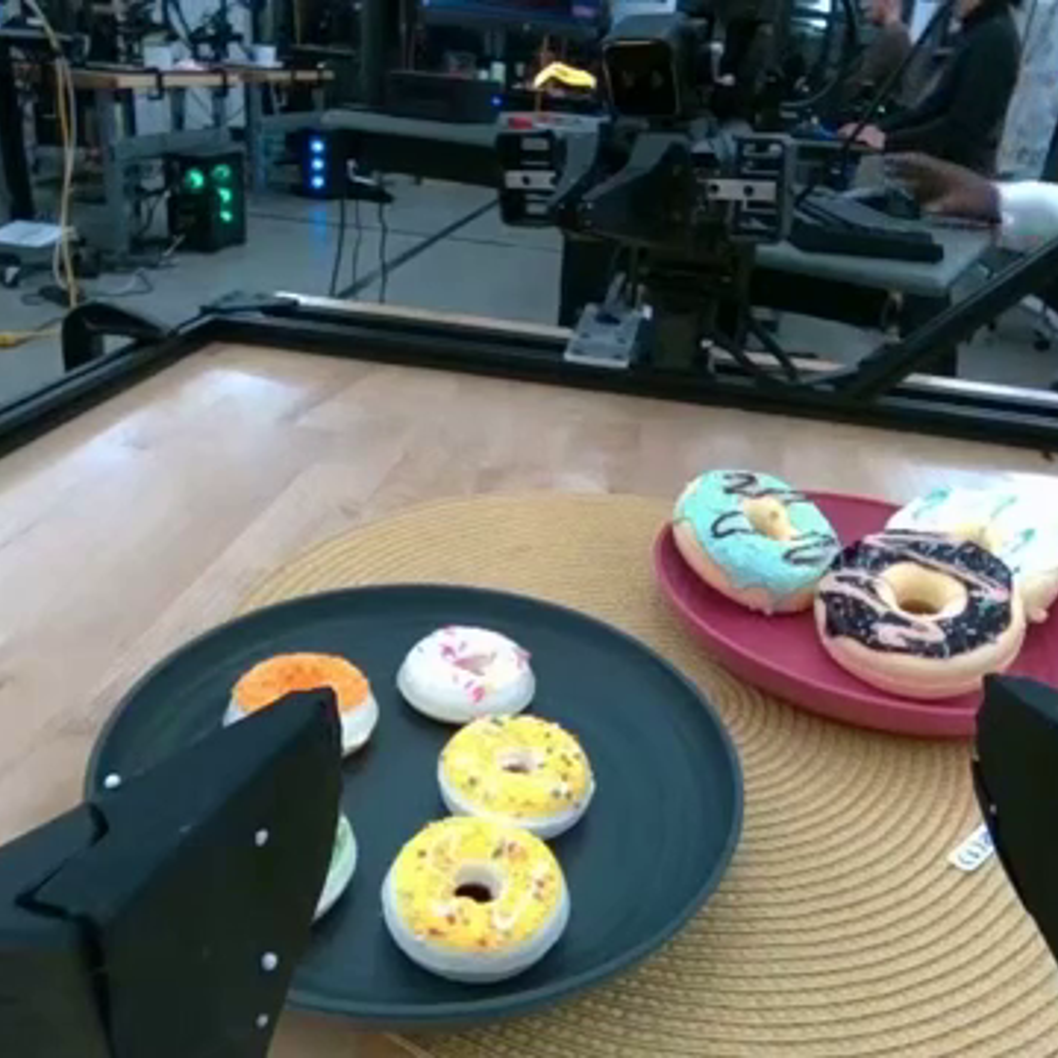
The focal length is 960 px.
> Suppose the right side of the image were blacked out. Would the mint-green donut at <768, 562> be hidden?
yes
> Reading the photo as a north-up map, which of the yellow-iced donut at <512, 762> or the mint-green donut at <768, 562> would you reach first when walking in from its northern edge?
the mint-green donut
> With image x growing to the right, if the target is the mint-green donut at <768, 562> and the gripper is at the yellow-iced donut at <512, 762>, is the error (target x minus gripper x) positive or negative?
positive
